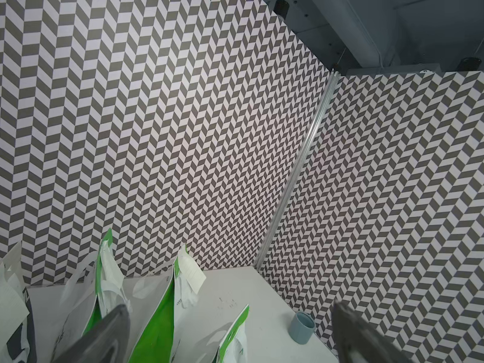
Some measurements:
Shift needed to aim at the bag at (10, 345), excluding any forward motion? (Unit: centimetres) Roughly is fine.
Answer:
32 centimeters left, 24 centimeters down
How much reach is still needed along the approach axis to get level with the bag at (10, 345)? (Unit: centimetres) Roughly is fine.
Answer:
12 centimeters
